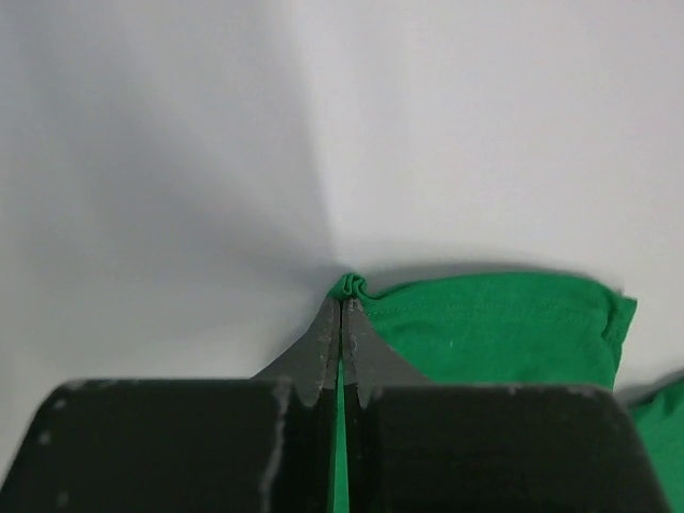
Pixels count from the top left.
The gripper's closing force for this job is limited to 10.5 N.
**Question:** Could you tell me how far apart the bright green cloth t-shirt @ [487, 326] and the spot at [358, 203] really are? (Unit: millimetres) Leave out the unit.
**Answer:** 77

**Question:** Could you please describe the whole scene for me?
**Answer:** A dark gripper reaches in from the bottom of the view, with its two fingertips close together at a pinched fold of bright green cloth. The cloth lies on a plain, pale surface with soft shadows, and more green fabric is visible at the lower right edge.

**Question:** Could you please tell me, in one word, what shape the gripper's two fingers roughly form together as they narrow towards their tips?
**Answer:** Triangle

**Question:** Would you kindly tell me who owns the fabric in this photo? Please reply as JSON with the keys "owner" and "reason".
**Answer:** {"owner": null, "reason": "I'm sorry, but the photo does not show who owns the fabric."}

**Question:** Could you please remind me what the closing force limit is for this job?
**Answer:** The closing force limit is 10.5 N.

